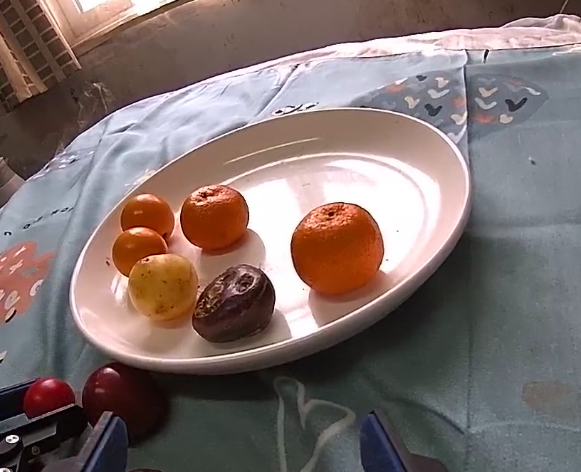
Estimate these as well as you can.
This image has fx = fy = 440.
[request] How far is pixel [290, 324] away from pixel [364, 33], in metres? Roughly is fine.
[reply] ~1.00 m
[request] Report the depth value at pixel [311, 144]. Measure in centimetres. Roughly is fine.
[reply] ~35 cm
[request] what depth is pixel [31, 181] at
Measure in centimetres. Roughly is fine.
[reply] ~57 cm
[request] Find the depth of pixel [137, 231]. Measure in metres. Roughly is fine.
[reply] ~0.27 m
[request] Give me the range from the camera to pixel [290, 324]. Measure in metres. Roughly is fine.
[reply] ~0.21 m
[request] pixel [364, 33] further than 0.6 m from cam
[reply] yes
